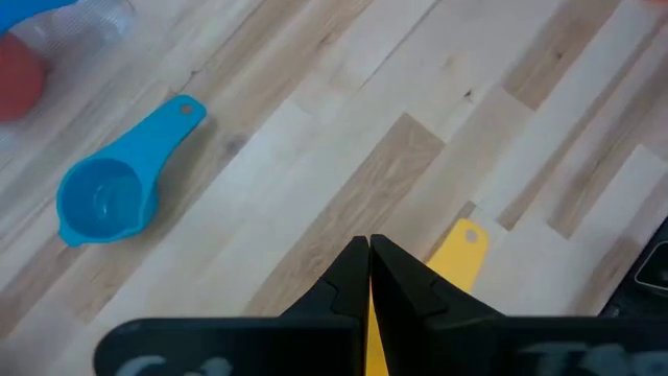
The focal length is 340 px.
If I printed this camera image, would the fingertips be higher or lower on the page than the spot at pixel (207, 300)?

In the camera image, the fingertips appear higher than the spot at pixel (207, 300).

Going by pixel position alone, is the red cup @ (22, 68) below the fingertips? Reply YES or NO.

NO.

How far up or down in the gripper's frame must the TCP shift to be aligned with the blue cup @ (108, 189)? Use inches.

For the arm to point straight at the blue cup @ (108, 189), its up/down shift in the gripper's frame is 1.4 in down.

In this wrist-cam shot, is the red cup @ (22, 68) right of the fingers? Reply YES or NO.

NO

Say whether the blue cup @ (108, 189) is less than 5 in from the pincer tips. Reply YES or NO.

NO

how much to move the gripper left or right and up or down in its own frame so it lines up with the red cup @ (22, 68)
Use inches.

Aligning the claw with the red cup @ (22, 68) in the tool frame takes 10.2 in to the left and 2.2 in up.

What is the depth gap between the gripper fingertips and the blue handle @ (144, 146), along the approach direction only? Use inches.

Around 6.2 in to go.

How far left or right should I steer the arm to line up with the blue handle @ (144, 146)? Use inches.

Roughly 6.2 in to the left for the blue handle @ (144, 146).

